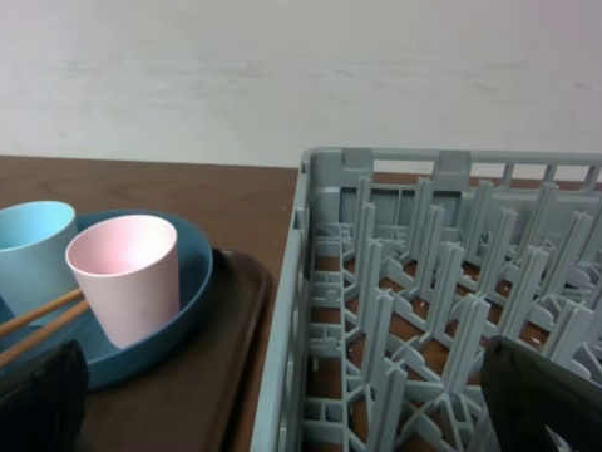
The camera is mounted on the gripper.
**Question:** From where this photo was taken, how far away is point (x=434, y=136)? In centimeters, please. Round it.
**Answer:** 56

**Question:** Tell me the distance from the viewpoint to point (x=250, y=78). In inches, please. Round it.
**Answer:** 21

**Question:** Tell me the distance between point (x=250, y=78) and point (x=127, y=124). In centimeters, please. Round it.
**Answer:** 21

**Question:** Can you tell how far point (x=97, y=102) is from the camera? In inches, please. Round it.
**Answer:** 23

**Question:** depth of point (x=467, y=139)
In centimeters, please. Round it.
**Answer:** 55

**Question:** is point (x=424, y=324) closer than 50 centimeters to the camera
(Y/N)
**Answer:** Y

